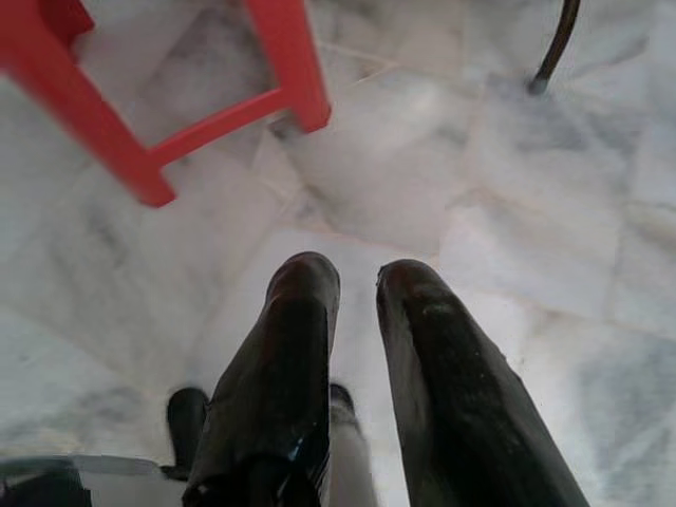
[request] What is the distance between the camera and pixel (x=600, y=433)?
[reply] approximately 0.614m
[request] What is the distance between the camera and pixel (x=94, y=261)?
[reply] approximately 0.657m
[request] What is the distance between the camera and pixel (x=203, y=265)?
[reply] approximately 0.654m
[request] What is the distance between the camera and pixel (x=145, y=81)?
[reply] approximately 0.775m
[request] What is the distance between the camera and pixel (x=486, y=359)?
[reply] approximately 0.062m
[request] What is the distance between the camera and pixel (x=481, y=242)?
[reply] approximately 0.658m
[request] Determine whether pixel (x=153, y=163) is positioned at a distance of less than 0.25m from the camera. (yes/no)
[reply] no
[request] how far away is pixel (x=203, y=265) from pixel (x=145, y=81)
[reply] approximately 0.385m
